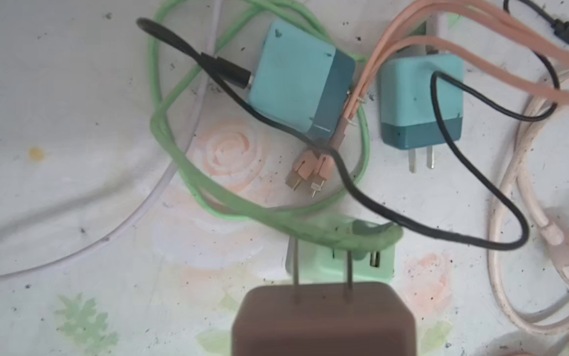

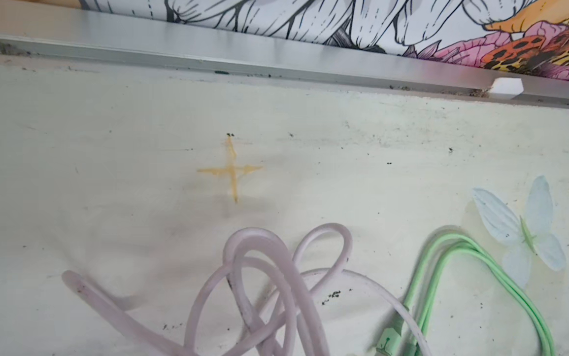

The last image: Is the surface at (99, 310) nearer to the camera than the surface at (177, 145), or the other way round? The surface at (99, 310) is nearer.
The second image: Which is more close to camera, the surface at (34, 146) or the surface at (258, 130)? The surface at (34, 146).
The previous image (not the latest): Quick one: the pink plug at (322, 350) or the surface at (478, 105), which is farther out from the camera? Looks like the surface at (478, 105).
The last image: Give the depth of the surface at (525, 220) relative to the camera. Somewhere near 26.5 centimeters.
